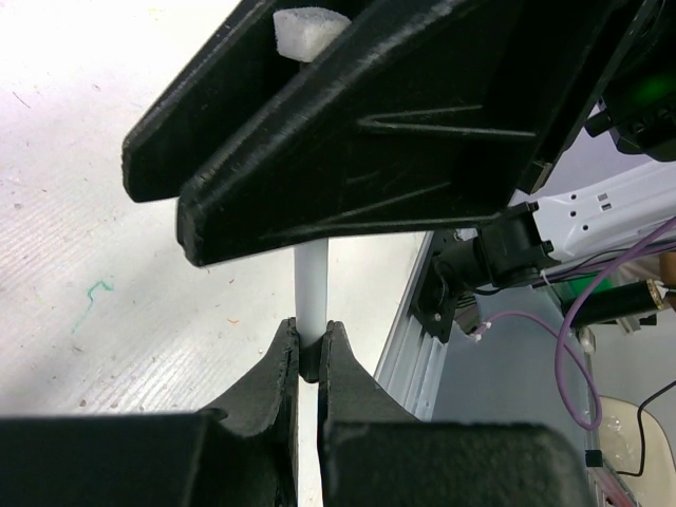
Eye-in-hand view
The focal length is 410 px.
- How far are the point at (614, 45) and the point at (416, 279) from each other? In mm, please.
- roughly 430 mm
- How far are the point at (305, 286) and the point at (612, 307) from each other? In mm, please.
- roughly 945 mm
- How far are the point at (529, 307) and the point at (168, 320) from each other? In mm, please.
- roughly 684 mm
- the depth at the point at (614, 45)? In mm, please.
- roughly 92 mm
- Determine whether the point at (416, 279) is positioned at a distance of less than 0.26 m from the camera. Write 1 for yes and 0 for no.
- 0
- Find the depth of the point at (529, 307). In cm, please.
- roughly 77.1 cm
